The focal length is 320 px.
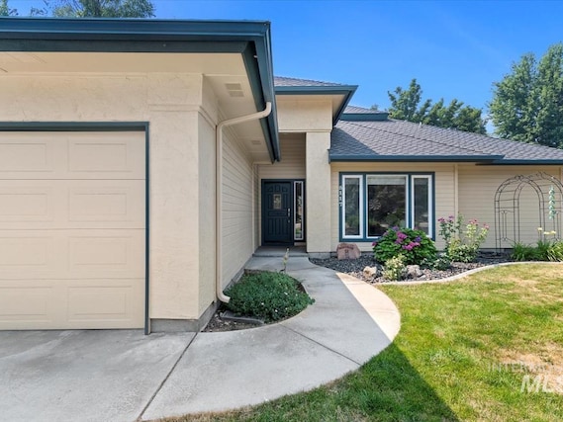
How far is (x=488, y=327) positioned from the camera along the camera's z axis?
3620 millimetres

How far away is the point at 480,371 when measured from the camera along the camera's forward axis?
2650 mm

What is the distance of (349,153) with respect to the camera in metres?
8.73

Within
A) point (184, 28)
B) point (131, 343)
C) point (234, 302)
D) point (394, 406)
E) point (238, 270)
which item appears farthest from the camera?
point (238, 270)

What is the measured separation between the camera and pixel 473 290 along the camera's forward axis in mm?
5205

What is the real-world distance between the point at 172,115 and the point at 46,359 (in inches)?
103

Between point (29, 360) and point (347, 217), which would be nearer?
point (29, 360)

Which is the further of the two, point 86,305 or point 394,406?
point 86,305

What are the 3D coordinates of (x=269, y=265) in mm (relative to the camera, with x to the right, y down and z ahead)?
(-272, 1281, 7473)

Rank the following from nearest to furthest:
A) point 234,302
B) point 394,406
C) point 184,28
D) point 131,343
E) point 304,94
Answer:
point 394,406, point 184,28, point 131,343, point 234,302, point 304,94

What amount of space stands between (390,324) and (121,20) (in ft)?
13.4

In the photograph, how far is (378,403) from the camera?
87.1 inches

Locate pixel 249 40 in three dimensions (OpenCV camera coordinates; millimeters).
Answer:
(-263, -1439, 2667)

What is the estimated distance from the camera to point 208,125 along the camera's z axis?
3948 mm

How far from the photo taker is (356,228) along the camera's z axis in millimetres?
9066

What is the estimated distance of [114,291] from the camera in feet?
11.8

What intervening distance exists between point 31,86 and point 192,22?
2.14 meters

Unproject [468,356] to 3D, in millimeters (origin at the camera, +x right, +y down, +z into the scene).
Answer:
(1759, 1366, 2908)

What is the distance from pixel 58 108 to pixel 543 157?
11.5m

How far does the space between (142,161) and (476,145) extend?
10.1 meters

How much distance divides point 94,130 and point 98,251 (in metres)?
1.34

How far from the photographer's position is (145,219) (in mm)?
3504

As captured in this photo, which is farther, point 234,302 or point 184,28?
point 234,302
